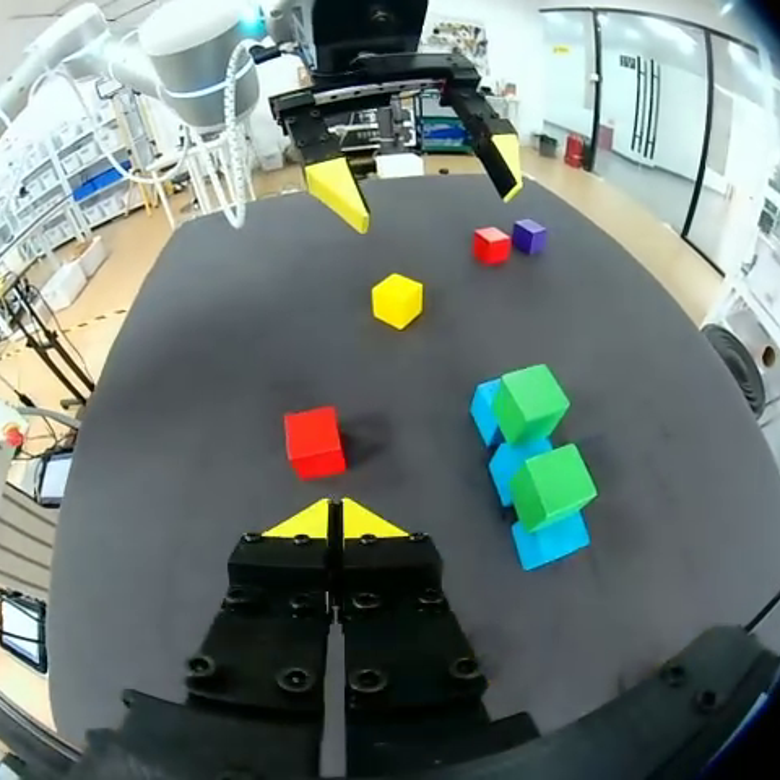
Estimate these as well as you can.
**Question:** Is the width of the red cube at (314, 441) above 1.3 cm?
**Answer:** Yes.

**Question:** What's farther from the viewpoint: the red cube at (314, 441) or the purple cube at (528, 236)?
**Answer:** The purple cube is the farther one.

